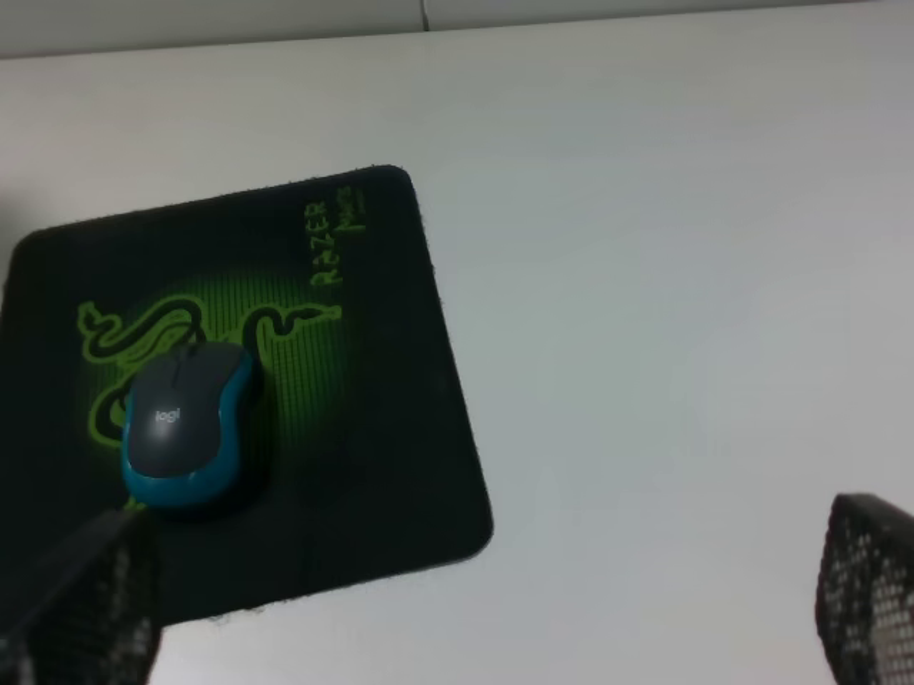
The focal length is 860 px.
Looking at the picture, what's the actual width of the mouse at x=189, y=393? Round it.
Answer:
5 centimeters
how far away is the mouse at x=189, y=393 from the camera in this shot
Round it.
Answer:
40 centimeters
